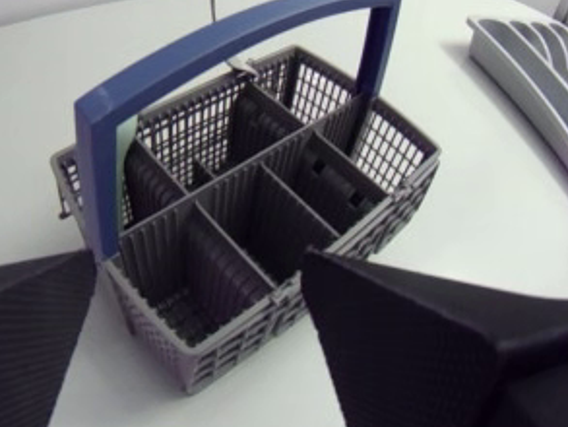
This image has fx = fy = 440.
Tell me how far it is between the blue handle at (237, 30) and the organizer at (567, 107). (Unit: inches) Roughly is fine. Answer: 23
Check the photo: how much farther is the organizer at (567, 107) than the blue handle at (237, 30) in inches? Roughly is fine. Answer: 14
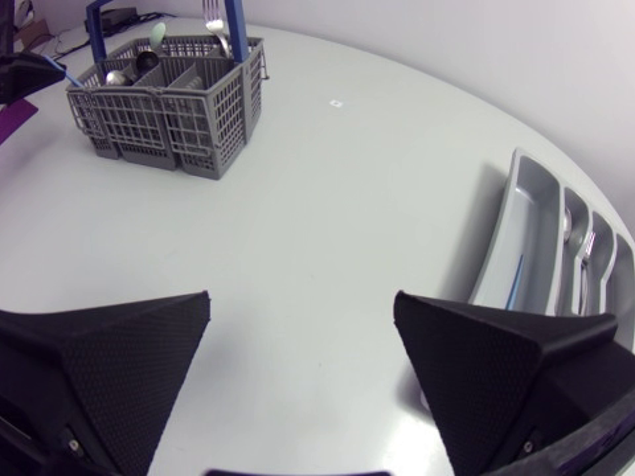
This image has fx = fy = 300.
Tell me how far it is between the organizer at (529, 226) and the spot at (61, 177). (Unit: inches) Roughly is fine. Answer: 26
Check the photo: how much farther is the spot at (482, 130) than the organizer at (529, 226) in inches? Roughly is fine. Answer: 4
